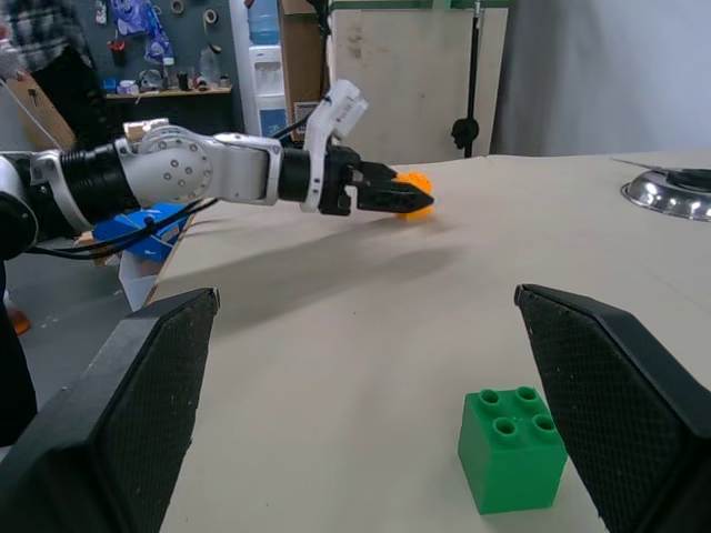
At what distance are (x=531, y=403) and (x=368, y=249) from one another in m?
0.27

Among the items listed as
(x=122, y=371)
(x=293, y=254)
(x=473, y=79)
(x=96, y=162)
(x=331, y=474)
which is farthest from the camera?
(x=473, y=79)

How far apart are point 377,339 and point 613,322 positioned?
23.0 cm

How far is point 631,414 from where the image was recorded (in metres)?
0.06

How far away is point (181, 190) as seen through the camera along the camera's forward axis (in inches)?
13.39

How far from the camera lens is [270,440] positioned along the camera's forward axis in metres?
0.23

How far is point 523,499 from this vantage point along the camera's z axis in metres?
0.18

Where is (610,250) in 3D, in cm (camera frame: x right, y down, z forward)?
(24.3, -1.4, 40.0)

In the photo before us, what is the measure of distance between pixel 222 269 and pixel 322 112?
0.17m

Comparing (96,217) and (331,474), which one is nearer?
(331,474)

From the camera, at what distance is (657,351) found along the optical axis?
0.220ft

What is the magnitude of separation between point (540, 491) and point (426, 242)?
282 mm

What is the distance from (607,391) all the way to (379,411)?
0.18 m

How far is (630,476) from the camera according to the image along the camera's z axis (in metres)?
0.06

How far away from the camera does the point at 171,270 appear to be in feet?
1.31

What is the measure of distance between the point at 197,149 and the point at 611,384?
1.078ft

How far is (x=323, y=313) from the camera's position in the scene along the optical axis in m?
0.33

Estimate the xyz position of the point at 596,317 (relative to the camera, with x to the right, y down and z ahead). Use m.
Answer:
(0.043, 0.009, 0.075)

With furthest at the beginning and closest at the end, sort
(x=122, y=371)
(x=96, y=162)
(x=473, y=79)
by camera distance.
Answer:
(x=473, y=79)
(x=96, y=162)
(x=122, y=371)

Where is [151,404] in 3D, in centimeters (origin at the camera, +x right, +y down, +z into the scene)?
(-3.0, 2.1, 6.6)

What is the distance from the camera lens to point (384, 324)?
31.3 cm

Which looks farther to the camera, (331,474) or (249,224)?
(249,224)

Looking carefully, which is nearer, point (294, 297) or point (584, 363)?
point (584, 363)
